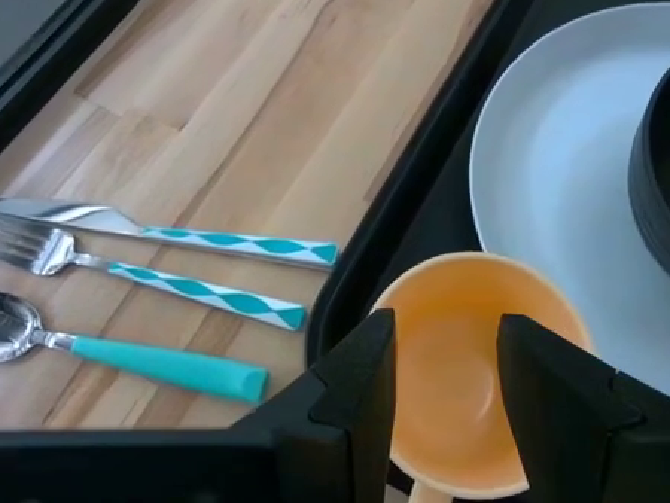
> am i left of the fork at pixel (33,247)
No
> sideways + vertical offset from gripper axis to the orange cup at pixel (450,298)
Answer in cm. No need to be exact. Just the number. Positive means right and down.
1, 3
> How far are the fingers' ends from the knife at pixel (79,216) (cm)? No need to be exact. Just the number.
28
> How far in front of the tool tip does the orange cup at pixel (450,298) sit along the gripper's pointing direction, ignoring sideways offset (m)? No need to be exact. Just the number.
0.08
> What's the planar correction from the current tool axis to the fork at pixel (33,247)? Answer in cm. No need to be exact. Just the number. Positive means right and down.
-23, 4
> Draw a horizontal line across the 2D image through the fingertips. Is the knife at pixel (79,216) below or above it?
Above
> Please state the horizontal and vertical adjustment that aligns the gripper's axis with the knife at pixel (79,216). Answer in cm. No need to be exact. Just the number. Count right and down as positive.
-21, 3
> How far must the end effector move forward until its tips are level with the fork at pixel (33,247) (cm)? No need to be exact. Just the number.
17
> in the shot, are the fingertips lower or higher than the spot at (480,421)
Higher
